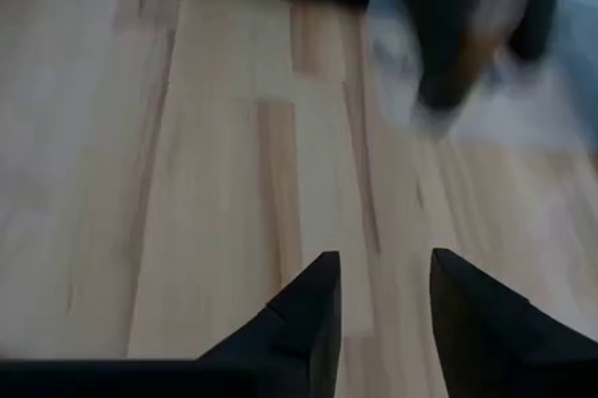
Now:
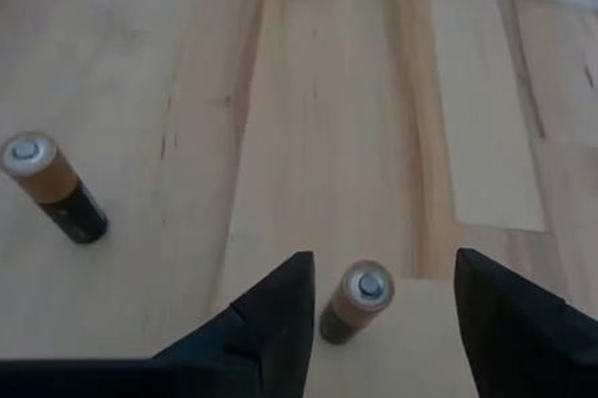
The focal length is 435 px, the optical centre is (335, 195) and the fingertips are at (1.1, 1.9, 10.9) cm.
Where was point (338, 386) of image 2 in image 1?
out of view
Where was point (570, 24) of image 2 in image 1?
[411, 151]
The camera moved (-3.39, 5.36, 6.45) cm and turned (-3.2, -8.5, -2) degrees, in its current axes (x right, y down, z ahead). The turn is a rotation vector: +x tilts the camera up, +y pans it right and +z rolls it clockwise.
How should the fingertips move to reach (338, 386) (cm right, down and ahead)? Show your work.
Match in image 1: out of view, so can't triangulate
Depth ~ 14.4 cm
Right of the camera = (x - centre x) * depth / focal length = (338 - 335) * 14.4 / 435 = 0.1 cm
Down from the camera = (y - centre y) * depth / focal length = (386 - 195) * 14.4 / 435 = 6.3 cm
Offset = (right, down, depth) - fingertips = (0.1, 6.3, 14.4) - (1.1, 1.9, 10.9) = (-1.0, 4.4, 3.5) cm
Between the fingers? no
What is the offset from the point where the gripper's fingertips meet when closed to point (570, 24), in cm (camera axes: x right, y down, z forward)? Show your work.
Match in image 1: (411, 151)
Lens distortion: small
Corrected for the turn = (411, 151) rotated by (3.2, 8.5, 2) degrees = (483, 128)
Parallax in y = 128 - 24 = 104 px
Pixels from centre = 128 - 195 = -67 px
Depth = (focal length * move down - pixels from centre * move ahead) / parallax = (435 * 5.36 - (-67) * 6.45) / 104 = (2331.6 - (-432.15)) / 104 = 2763.75 / 104 = 26.6 cm
Right of the camera ~ 14.6 cm
Down from the camera ~ -10.6 cm
Offset = (right, down, depth) - fingertips = (14.6, -10.6, 26.6) - (1.1, 1.9, 10.9) = (13.5, -12.5, 15.7) cm
Between the fingers? no
